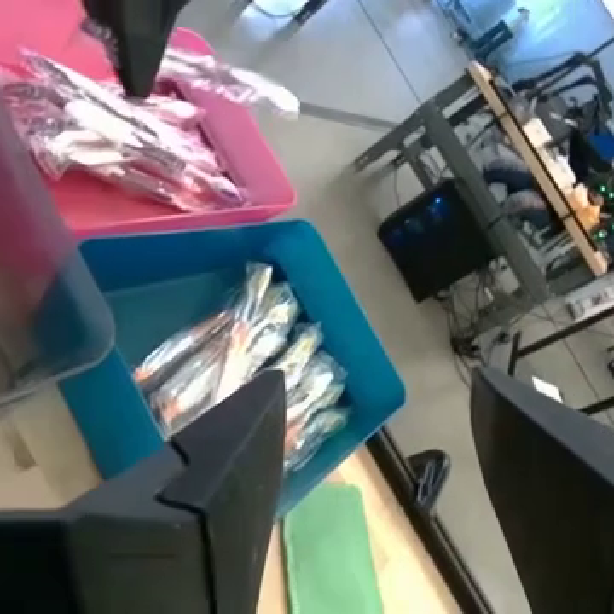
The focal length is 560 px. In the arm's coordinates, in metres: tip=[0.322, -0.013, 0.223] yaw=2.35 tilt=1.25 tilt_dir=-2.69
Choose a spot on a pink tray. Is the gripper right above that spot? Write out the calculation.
Pink tray: at (40, 31)
Where the gripper would land: left of the picture
Error right in the picture ≈ -0.117 m (measured parallel to the ground, though from here the point appears right of the landing spot)
Error up in the picture ≈ 0.334 m
Picture right, in the arm's axes = (cos(yaw), sin(yaw)) = (cos(2.35), sin(2.35)) = (-0.703, 0.711)
Picture up, in the arm's axes = (-sin(yaw), cos(yaw)) = (-0.711, -0.703)
Move = error right * picture right + error up * picture up = -0.117 * (-0.703, 0.711) + 0.334 * (-0.711, -0.703) = (-0.155, -0.318) m
Goal = tip + move = (0.322, -0.013) + (-0.155, -0.318) = (0.167, -0.331) m
Length of the move = sqrt((-0.155)^2 + (-0.318)^2) = 0.354 m
Lined up (within 0.02 m)? 0.354 >= 0.02, so no
